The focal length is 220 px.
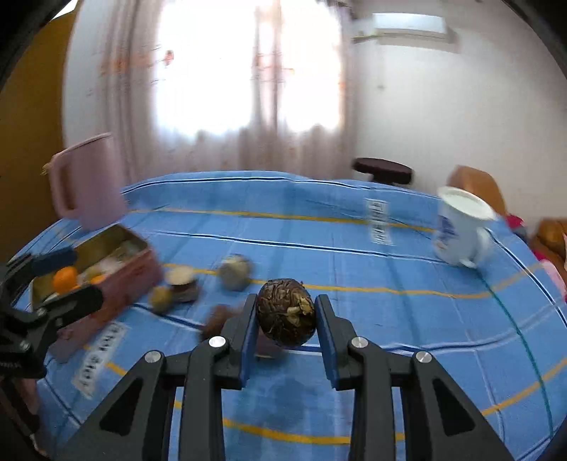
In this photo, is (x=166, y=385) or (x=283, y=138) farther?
(x=283, y=138)

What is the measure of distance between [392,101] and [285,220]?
2.364 meters

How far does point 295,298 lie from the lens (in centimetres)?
10.3

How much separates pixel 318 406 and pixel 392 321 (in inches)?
4.32

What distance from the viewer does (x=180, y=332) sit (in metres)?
0.179

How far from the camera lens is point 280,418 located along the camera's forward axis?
117 mm

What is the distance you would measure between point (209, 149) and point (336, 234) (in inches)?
44.72

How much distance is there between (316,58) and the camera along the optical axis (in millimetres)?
1403

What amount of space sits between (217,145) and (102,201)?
0.958 metres

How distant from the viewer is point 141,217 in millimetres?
402

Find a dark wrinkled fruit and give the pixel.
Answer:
[286,312]

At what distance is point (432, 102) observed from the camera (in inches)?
58.49

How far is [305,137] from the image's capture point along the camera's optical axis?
1718 millimetres

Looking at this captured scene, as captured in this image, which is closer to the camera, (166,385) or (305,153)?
(166,385)

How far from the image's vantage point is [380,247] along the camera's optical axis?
0.993 ft

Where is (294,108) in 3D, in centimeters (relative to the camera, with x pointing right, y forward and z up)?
(6.7, 148.2, 106.9)

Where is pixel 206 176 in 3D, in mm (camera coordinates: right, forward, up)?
(-172, 434, 146)
